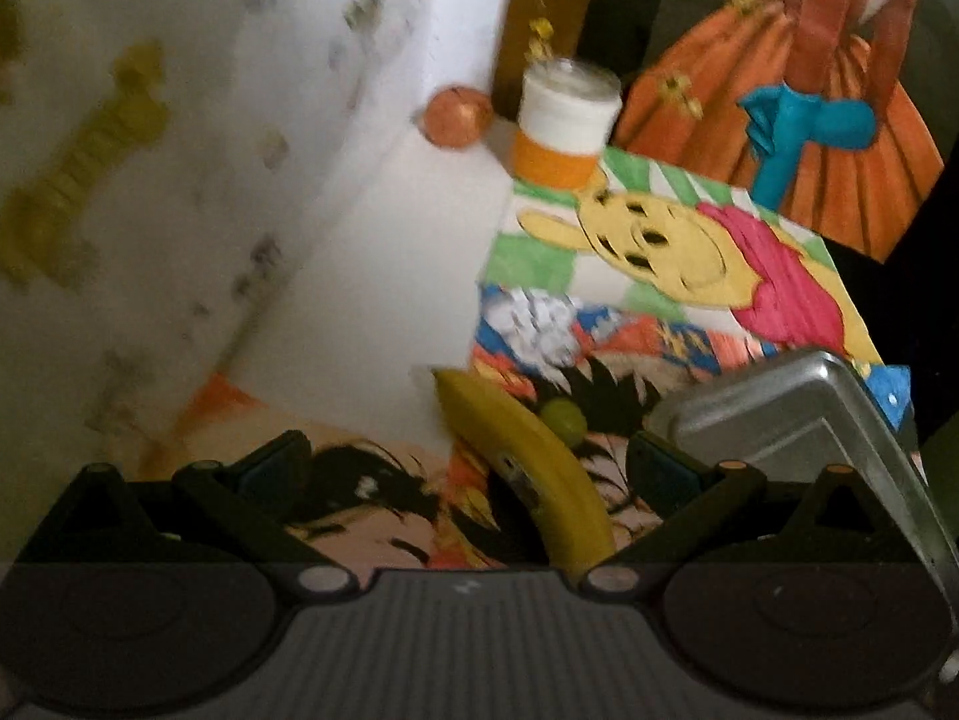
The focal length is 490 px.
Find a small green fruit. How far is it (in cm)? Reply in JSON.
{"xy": [564, 417], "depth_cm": 23.7}
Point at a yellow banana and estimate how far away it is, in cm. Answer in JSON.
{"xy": [531, 467], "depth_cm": 20.1}
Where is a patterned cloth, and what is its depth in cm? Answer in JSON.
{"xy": [132, 121], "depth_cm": 9.9}
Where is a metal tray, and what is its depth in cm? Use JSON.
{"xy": [790, 407], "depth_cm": 27.9}
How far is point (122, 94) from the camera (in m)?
0.092
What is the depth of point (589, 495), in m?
0.194
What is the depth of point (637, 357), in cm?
29.6
